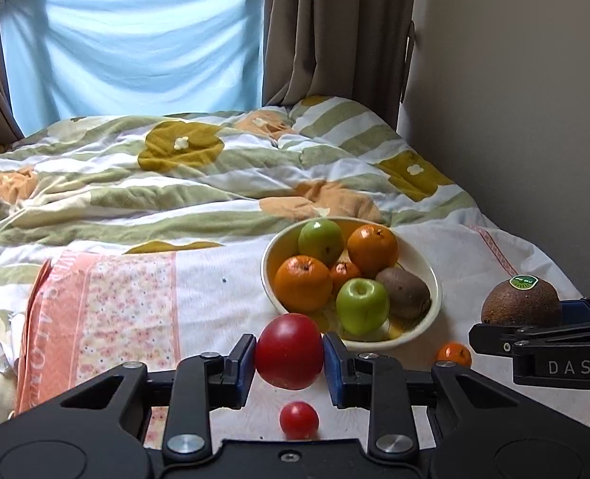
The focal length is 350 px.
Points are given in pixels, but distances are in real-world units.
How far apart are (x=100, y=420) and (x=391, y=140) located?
1.19 metres

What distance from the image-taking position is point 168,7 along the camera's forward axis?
3.788ft

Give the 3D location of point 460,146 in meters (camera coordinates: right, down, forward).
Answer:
(0.603, -0.350, 1.165)

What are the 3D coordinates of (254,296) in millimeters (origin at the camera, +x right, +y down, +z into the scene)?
(-44, 61, 380)

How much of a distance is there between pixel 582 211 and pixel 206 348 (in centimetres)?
96.0

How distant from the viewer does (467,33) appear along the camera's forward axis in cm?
99.3

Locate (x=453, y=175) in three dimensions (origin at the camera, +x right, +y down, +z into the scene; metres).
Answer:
(0.599, -0.247, 1.230)

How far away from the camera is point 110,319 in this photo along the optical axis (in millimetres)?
332

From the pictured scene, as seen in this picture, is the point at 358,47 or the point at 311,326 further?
the point at 358,47

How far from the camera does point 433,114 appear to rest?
4.180 feet

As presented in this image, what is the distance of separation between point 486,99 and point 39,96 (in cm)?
177.6

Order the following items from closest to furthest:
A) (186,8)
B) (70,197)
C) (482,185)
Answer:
(70,197), (482,185), (186,8)

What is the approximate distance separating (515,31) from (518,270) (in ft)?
2.79

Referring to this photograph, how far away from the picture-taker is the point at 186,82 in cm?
137.4

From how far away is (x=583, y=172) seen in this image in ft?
2.27

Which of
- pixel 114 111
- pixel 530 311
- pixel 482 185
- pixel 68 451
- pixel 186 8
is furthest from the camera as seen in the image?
pixel 114 111

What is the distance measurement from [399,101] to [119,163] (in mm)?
1167

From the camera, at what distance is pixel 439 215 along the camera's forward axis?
32.60 inches

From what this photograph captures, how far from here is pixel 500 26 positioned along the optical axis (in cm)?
84.5

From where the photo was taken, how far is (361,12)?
119.7 cm

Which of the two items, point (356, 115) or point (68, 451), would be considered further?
point (356, 115)

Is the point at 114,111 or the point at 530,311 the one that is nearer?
the point at 530,311

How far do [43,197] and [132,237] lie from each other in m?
0.34
